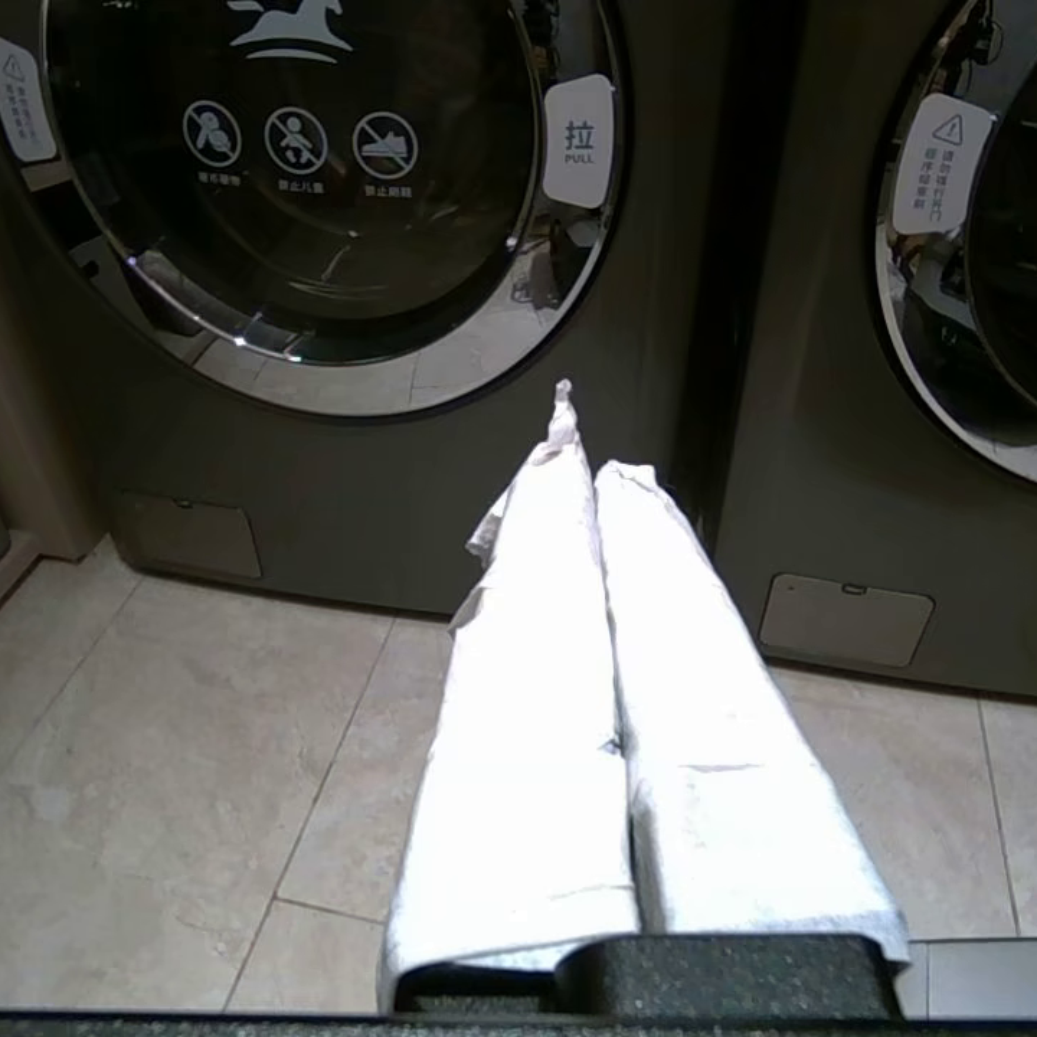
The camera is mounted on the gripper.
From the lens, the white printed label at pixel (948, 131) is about 26in away.
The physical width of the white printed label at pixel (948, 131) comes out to 2in.
